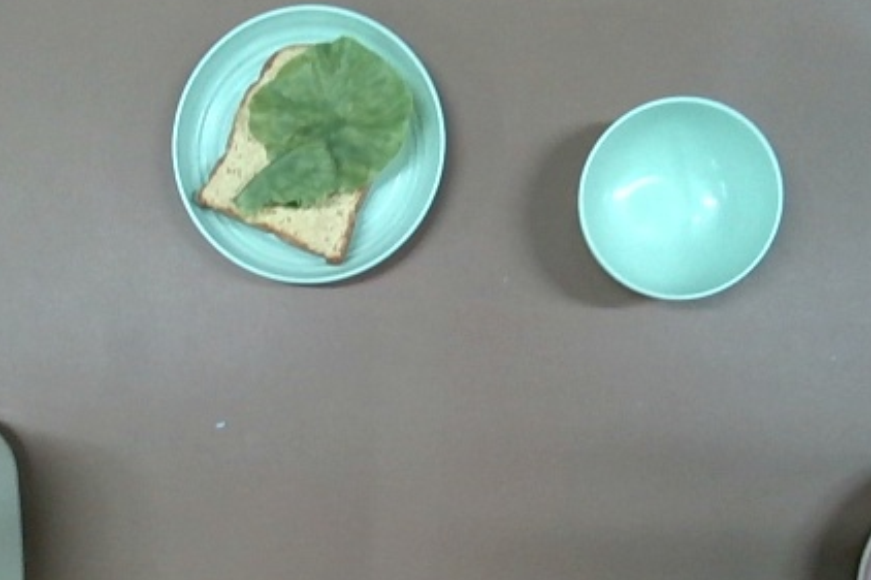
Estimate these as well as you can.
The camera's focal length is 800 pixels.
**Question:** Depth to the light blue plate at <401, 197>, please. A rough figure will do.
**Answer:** 59 cm

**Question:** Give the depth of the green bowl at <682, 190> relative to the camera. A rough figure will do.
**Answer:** 57 cm

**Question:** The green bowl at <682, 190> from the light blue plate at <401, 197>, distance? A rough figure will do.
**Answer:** 20 cm

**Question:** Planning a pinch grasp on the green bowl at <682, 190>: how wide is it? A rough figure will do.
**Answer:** 14 cm

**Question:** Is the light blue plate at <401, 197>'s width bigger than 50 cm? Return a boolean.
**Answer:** false

